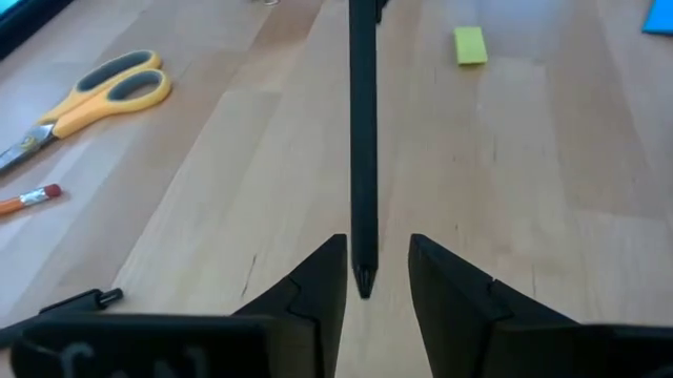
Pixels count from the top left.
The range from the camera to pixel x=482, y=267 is 17 centimetres.
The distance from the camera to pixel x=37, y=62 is 31 centimetres.
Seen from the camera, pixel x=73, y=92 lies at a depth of 27 centimetres.
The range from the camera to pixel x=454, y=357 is 7 centimetres.
